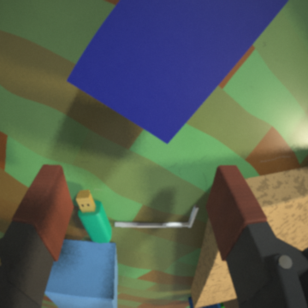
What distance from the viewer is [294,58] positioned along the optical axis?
8.4cm

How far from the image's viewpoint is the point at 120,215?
0.429 ft

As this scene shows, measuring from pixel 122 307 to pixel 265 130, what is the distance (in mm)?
317

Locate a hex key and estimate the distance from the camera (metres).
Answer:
(160,224), 0.135 metres

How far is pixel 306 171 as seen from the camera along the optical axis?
121mm

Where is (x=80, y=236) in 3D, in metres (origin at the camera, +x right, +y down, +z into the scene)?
(-0.057, 0.065, 0.141)

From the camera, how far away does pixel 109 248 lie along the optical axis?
0.140 meters

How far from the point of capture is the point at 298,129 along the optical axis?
0.108 metres

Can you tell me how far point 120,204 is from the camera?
0.125 meters

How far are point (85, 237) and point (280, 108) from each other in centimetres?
16.1

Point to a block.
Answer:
[168, 56]

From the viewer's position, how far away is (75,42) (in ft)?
0.242

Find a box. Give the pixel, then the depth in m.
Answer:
(291, 215), 0.110 m

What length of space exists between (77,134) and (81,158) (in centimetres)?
1.5

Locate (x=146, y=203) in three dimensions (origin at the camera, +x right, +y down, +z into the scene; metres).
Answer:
(-0.005, 0.031, 0.126)

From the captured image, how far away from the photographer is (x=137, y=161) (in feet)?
0.357

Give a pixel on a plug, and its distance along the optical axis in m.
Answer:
(93, 217), 0.111 m

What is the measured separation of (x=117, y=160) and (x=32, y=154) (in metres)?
0.050
